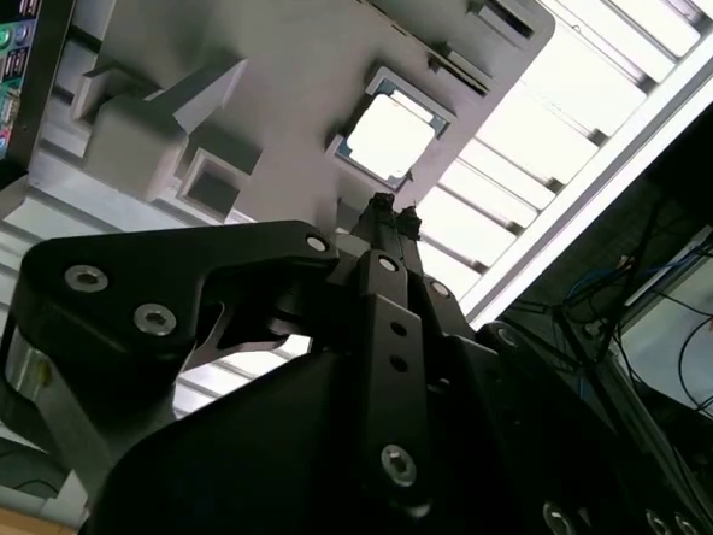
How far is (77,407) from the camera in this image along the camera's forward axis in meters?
0.067

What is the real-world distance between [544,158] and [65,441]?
0.318m

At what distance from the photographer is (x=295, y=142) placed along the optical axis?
30.7 cm

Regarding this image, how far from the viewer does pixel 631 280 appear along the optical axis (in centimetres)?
117.8

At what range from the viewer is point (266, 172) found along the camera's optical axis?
0.318 m

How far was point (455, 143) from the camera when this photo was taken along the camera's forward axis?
307mm

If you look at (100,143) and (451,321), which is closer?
(451,321)

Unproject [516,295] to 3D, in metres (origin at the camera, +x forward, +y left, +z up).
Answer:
(0.381, -0.126, -0.022)

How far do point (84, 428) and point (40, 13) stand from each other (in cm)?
28.4

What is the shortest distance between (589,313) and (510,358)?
1.386 m

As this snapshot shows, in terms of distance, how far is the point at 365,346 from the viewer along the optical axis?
85mm

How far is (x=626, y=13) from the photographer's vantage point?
10.77 inches

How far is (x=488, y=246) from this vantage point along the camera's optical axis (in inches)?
14.08

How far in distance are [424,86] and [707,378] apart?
1.558 metres

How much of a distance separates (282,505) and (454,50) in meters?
0.276

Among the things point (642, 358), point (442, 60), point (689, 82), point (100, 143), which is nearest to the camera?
point (100, 143)

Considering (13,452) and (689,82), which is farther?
(13,452)

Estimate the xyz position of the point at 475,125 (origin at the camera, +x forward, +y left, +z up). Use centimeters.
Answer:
(30.1, -7.5, 8.9)

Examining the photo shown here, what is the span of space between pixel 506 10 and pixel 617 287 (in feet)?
3.953

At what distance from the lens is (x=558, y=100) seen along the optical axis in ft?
0.984

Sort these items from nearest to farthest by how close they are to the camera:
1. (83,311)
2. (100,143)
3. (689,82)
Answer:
(83,311), (100,143), (689,82)

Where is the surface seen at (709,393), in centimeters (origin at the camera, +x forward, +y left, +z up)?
(144.2, -106.1, -37.8)

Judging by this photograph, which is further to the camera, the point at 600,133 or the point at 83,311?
the point at 600,133
